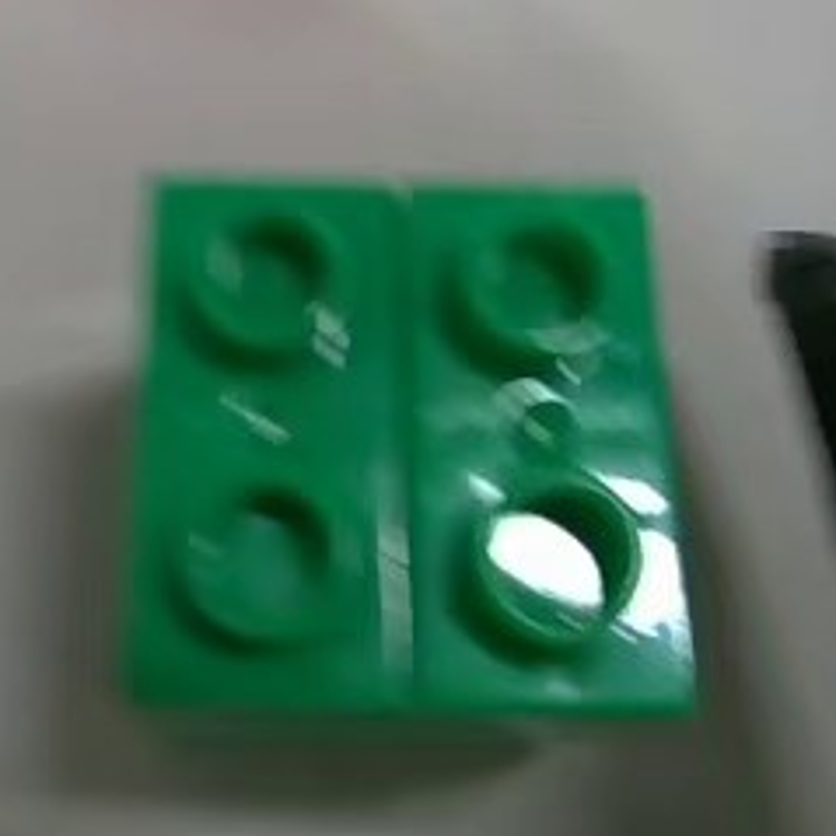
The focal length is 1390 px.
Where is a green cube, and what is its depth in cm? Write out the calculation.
Pixel: (411, 494)
Edges: (141, 449), (669, 449)
Span in pixels = 669 - 141 = 528 px
Real span: about 3.4 cm
Distance = focal length * real span / span in pixels = 1390 * 3.4 / 528 = 9.0 cm
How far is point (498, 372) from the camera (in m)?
0.091
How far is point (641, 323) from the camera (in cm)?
9.2
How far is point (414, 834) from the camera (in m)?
0.102
